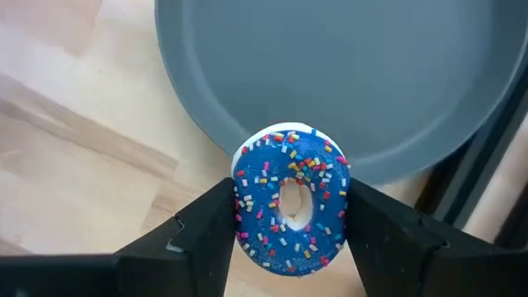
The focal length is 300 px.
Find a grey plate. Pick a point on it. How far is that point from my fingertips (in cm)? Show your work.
Where the fingertips would meet: at (294, 193), depth ≈ 10.9 cm
Grey plate: at (375, 60), depth ≈ 17.5 cm
Forward = object depth - fingertip depth = 17.5 - 10.9 = 6.6 cm
Right of the fingertips ≈ 5.5 cm
Down from the fingertips ≈ -6.7 cm
Total distance = sqrt(forward^2 + right^2 + down^2) = sqrt(6.6^2 + 5.5^2 + (-6.7)^2) = 10.9 cm
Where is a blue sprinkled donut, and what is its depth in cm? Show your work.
Pixel: (289, 156)
Opposite edges: (290, 123), (290, 275)
Size in the image = 275 - 123 = 152 px
Actual size ≈ 4.9 cm
Depth = focal length * actual size / size in the image = 300 * 4.9 / 152 = 9.7 cm
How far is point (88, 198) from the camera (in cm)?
19.5
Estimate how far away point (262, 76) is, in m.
0.178
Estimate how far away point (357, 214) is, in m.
0.089
